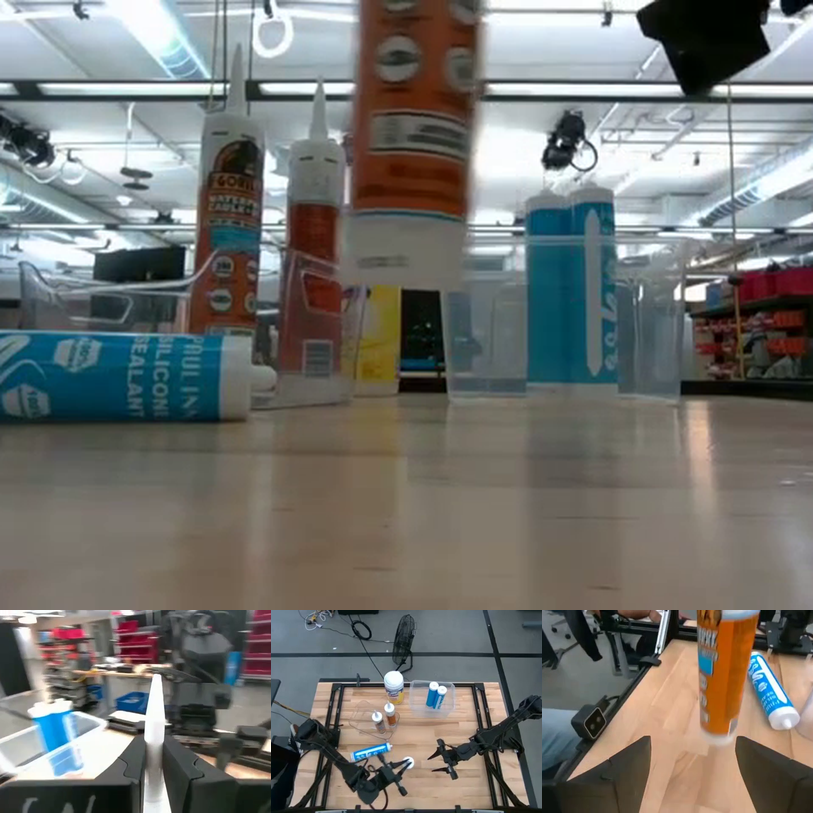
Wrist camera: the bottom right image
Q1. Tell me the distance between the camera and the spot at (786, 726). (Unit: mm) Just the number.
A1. 319

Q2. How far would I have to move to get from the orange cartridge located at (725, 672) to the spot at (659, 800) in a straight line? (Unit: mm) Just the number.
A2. 195

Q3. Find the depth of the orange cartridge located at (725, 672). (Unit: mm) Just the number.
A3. 169

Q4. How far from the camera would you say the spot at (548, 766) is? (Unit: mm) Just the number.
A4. 498

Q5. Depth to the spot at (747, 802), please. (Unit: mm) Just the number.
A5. 252

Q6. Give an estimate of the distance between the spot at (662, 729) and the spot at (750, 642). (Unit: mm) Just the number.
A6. 229

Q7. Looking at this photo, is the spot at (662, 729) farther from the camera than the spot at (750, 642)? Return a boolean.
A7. true

